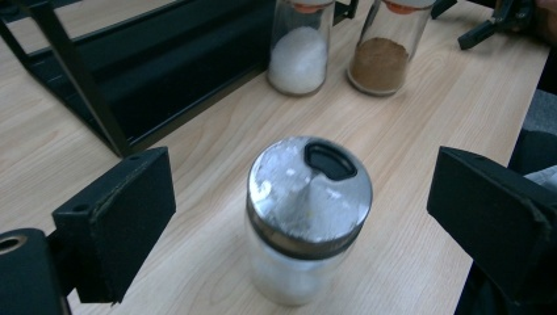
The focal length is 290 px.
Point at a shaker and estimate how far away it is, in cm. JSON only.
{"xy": [397, 17], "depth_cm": 22.1}
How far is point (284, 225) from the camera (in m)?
0.09
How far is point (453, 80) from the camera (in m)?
0.30
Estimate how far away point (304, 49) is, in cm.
23.0
